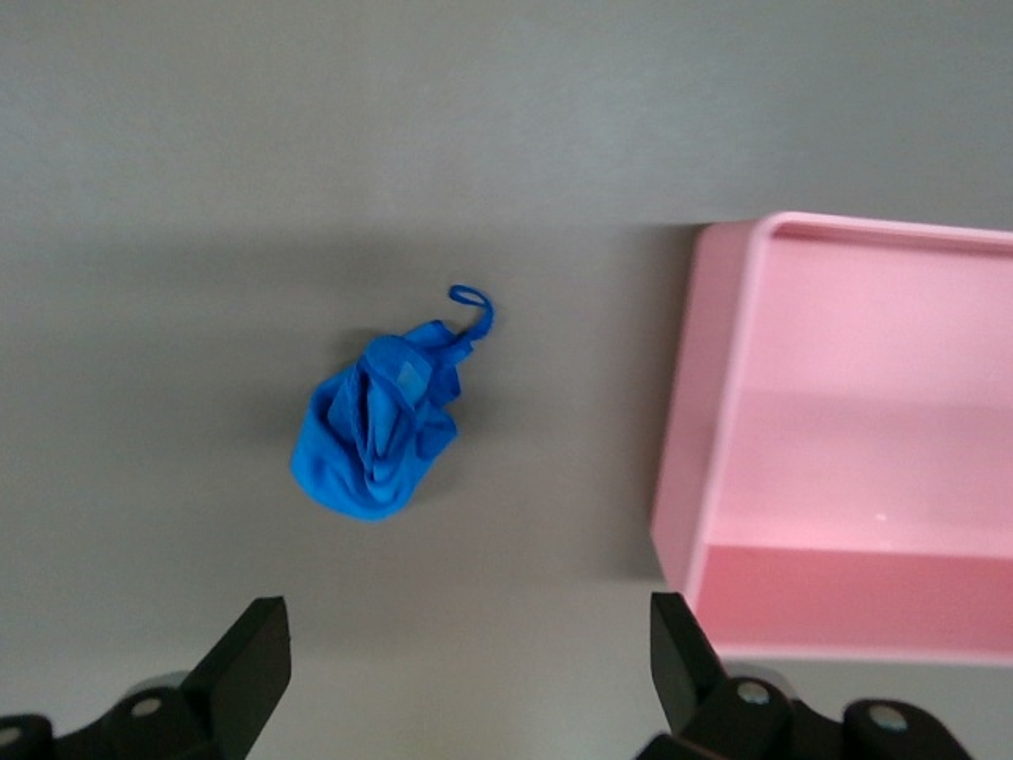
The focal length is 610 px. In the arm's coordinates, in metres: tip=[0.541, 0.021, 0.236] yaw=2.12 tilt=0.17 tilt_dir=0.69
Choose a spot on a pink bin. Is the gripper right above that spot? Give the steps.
Pink bin: at (831, 521)
Where the gripper would land: (480, 375)
Gap right in the picture ≈ 0.247 m
Gap up in the picture ≈ -0.116 m
Picture right, in the arm's axes = (cos(yaw), sin(yaw)) = (cos(2.12), sin(2.12)) = (-0.522, 0.853)
Picture up, in the arm's axes = (-sin(yaw), cos(yaw)) = (-0.853, -0.522)
Move = gap right · picture right + gap up · picture up = 0.247 · (-0.522, 0.853) + (-0.116) · (-0.853, -0.522) = (-0.030, 0.271) m
Goal = tip + move = (0.541, 0.021) + (-0.030, 0.271) = (0.511, 0.292) m
Length of the move = √((-0.030)² + 0.271²) = 0.273 m
Lined up (within 0.02 m)? 0.273 ≥ 0.02, so no
